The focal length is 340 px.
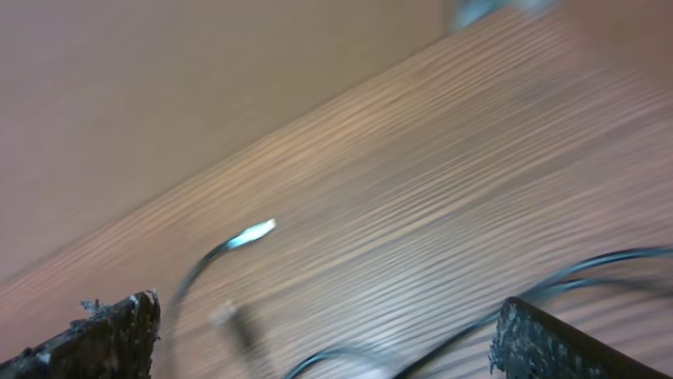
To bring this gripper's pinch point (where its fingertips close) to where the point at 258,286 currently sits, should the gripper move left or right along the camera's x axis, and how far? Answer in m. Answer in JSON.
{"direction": "left", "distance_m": 0.061}

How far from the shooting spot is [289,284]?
265 millimetres

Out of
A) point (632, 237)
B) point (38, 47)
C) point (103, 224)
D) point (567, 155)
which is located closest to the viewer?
point (632, 237)

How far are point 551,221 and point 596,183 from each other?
1.40 inches

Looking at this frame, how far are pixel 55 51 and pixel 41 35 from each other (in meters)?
0.012

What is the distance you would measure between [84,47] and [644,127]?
384mm

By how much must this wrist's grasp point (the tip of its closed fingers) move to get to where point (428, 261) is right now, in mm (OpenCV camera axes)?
(64, 15, 134)

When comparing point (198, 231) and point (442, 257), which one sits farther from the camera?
point (198, 231)

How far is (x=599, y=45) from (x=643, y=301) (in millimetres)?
178

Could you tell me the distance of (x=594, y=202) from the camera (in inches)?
7.97

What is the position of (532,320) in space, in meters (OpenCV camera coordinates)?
(0.047, 0.031, 0.080)

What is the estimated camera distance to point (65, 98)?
0.909ft

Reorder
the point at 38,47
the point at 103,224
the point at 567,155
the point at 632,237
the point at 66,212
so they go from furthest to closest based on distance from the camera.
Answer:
the point at 103,224 → the point at 66,212 → the point at 38,47 → the point at 567,155 → the point at 632,237

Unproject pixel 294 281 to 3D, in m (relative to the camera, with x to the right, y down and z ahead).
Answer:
(-0.030, 0.072, 0.264)

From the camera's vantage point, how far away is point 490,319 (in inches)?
7.85

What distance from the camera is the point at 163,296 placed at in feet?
1.035

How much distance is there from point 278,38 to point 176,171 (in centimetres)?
18.5

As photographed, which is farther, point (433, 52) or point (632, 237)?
point (433, 52)

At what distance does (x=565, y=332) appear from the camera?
0.071 metres

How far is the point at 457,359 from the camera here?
0.646 ft

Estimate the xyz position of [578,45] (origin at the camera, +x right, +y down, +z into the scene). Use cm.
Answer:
(18.2, -10.5, 25.1)

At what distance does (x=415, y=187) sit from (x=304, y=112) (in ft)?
0.486

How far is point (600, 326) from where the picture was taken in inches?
6.95

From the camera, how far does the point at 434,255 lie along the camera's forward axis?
0.229 metres

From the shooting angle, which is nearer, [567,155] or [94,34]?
[567,155]

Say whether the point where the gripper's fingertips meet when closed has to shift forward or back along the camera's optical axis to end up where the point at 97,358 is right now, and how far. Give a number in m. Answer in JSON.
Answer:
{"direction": "back", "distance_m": 0.026}

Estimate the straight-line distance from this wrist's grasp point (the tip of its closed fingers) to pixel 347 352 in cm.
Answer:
15.0
